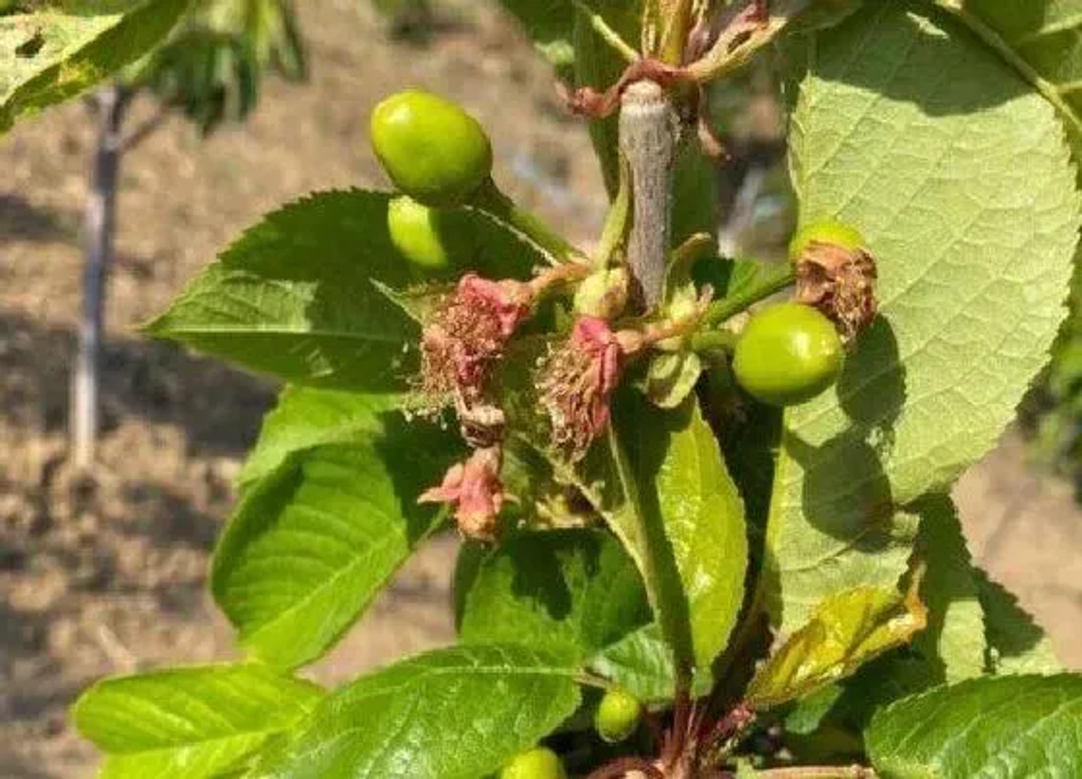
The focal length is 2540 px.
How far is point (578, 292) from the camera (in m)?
0.24
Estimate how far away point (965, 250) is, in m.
0.24
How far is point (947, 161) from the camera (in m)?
0.24
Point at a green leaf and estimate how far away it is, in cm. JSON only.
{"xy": [325, 290], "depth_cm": 26.6}
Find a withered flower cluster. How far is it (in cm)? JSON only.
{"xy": [476, 399], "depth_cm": 24.3}
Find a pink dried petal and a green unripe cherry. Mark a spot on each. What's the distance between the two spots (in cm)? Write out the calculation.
Pink dried petal: pixel (582, 385), depth: about 23.4 cm
Green unripe cherry: pixel (431, 147), depth: about 23.5 cm
Offset across the image: about 2.6 cm
Depth offset = 23.5 - 23.4 = 0.1 cm
Distance = sqrt(offset across the image^2 + depth offset^2) = sqrt(2.6^2 + 0.1^2) = 2.6 cm
